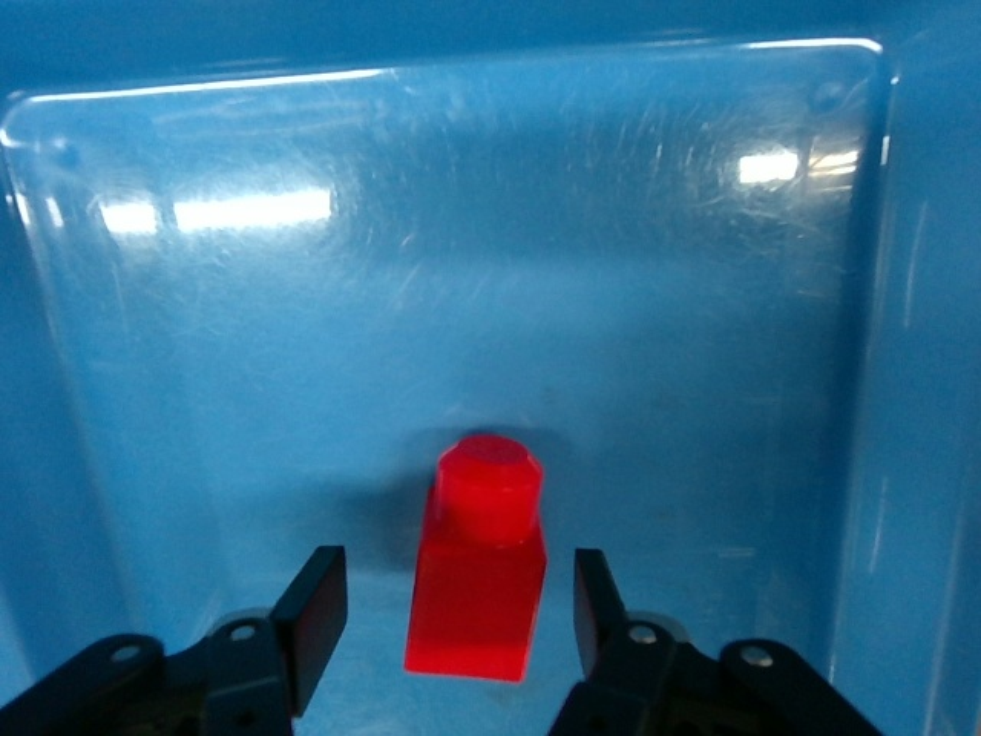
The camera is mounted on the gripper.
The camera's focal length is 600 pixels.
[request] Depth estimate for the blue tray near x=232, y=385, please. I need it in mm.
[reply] 159
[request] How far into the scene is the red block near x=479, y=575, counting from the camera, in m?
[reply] 0.144
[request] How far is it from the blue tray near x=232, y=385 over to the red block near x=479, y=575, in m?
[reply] 0.082
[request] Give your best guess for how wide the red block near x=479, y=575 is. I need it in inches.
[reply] 1.2
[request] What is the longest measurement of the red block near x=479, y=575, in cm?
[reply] 6.2
